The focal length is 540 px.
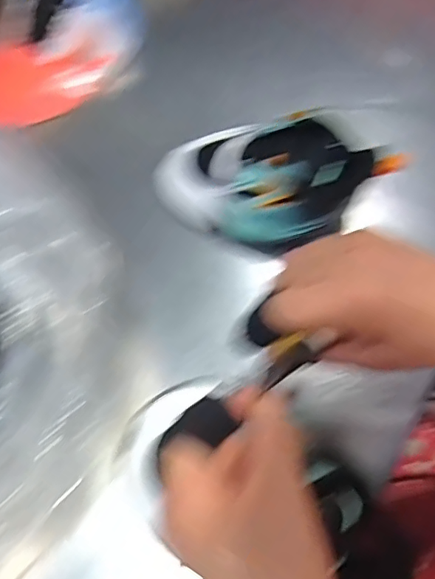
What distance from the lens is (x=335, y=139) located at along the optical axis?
427mm

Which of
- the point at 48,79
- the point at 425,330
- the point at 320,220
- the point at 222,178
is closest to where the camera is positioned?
the point at 425,330

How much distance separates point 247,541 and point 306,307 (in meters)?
0.112

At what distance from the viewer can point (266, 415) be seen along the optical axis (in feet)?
0.850

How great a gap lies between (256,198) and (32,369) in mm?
225

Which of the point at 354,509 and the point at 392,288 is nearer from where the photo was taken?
the point at 392,288

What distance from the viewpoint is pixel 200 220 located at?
1.518 feet

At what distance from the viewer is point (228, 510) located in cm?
22.9

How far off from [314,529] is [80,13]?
49.4 centimetres

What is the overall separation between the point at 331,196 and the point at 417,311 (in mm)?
161

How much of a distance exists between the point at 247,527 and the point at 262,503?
12 mm

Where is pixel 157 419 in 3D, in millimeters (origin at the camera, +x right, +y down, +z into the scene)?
(-42, 90, 374)

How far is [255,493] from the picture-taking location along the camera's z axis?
9.23 inches

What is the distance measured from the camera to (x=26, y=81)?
525mm

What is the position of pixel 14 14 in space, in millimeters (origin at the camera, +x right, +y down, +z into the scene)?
(-198, -268, 517)

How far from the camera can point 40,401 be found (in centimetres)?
30.6

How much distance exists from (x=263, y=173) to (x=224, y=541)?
28.0 cm

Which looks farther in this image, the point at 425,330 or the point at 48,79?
the point at 48,79

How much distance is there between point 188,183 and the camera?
465mm

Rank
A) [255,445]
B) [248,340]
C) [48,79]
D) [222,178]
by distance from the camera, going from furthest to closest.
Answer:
[48,79] → [222,178] → [248,340] → [255,445]

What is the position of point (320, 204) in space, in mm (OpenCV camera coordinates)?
(79, -65, 414)

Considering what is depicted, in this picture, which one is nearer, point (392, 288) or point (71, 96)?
point (392, 288)

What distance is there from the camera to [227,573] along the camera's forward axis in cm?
22.0
